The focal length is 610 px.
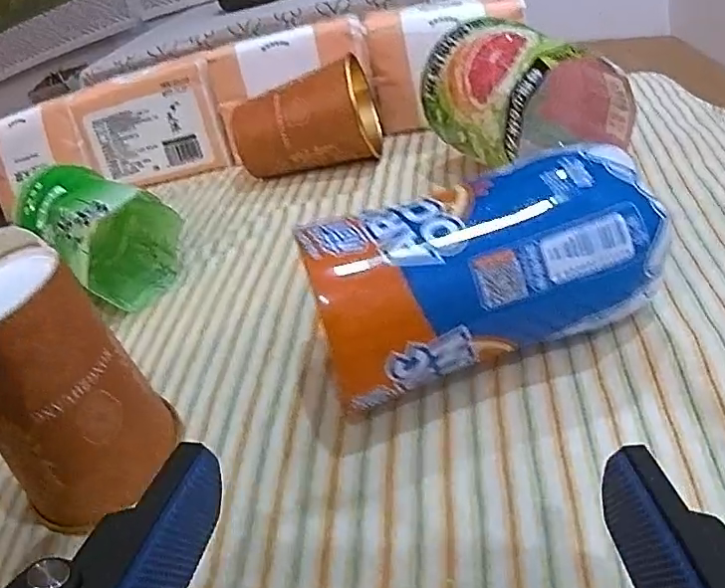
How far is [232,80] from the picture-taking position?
0.41 m

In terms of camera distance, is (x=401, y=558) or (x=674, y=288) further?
(x=674, y=288)

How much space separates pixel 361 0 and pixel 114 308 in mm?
851

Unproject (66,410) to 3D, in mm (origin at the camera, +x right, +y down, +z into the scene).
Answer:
(-93, 36, 175)

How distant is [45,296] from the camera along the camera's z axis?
0.554 ft

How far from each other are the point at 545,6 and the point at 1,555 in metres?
1.78

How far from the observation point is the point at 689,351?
0.637 ft

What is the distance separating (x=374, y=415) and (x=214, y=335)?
0.317 ft

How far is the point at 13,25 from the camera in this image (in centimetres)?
163.6

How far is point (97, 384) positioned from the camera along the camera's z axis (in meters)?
0.18

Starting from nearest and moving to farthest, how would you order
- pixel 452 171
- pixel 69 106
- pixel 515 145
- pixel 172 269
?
pixel 515 145 → pixel 172 269 → pixel 452 171 → pixel 69 106

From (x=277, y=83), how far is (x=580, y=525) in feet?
1.15

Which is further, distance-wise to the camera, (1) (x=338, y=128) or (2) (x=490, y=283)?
(1) (x=338, y=128)

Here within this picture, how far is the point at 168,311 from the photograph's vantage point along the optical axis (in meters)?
0.30

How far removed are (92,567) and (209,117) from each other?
38.7cm

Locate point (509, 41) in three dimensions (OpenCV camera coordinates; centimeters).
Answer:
(7.3, -12.9, 28.9)

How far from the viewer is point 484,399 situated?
8.18 inches

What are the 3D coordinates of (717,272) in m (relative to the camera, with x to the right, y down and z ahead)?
(0.148, -0.009, 0.227)

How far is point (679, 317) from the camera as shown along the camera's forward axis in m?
0.21

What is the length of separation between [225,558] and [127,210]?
17.8 centimetres

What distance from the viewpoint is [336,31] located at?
1.289 ft

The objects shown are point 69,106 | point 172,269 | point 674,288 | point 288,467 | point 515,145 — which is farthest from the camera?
point 69,106

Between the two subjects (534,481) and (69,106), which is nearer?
(534,481)
